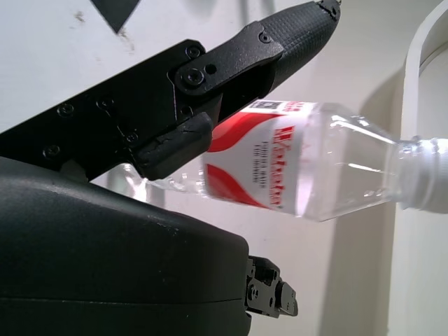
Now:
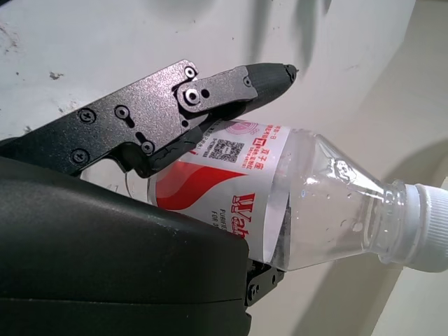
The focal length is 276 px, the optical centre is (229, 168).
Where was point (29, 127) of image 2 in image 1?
hidden
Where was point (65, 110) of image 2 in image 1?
hidden
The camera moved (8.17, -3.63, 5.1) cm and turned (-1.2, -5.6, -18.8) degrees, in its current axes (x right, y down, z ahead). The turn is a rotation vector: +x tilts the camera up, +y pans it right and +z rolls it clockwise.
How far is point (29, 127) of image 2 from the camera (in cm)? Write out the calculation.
In image 1: hidden, so can't triangulate
Estimated depth ~ 13.9 cm
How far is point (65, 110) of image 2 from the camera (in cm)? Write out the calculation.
In image 1: hidden, so can't triangulate
Estimated depth ~ 15.0 cm
